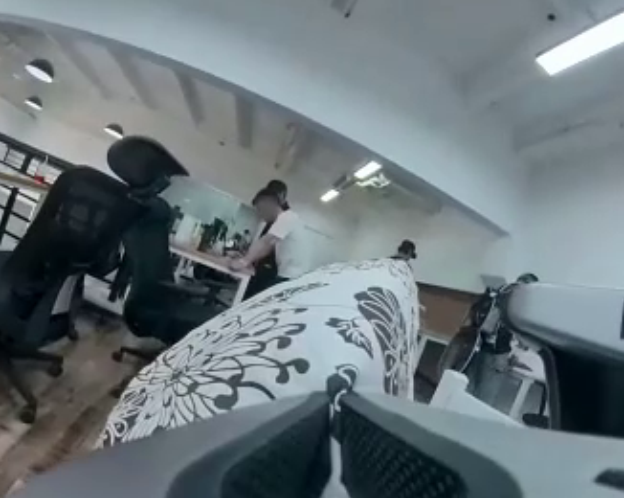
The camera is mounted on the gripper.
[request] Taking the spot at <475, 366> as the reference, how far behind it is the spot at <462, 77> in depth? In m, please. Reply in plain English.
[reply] Roughly 0.44 m.
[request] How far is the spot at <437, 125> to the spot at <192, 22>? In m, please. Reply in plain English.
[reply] Roughly 2.48 m.
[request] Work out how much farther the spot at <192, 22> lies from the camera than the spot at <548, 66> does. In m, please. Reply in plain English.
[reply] I'd say 0.67 m.
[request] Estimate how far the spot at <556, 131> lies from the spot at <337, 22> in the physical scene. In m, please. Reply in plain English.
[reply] Roughly 2.45 m in a straight line.
